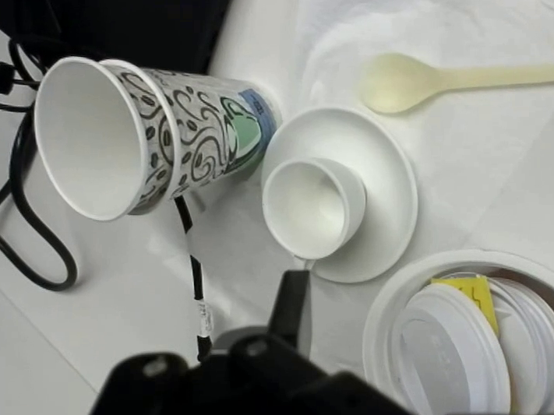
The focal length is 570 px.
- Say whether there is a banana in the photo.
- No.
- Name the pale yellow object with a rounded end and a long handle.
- A spoon.
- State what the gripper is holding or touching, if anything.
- The gripper does not appear to be holding anything.
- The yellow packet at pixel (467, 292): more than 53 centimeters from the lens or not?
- no
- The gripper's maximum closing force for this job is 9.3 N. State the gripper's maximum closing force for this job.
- The maximum closing force is 9.3 N.
